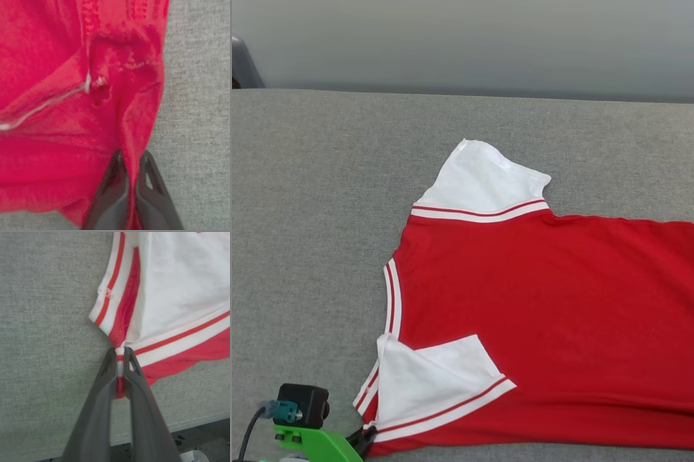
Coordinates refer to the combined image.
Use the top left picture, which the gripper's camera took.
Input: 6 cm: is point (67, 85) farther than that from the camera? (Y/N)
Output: Y.
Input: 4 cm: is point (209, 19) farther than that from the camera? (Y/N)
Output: Y.
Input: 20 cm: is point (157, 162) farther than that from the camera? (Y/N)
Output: N.
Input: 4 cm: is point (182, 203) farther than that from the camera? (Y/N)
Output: Y.
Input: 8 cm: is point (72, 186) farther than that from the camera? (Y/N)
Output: Y.
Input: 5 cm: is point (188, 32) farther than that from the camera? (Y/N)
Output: Y.
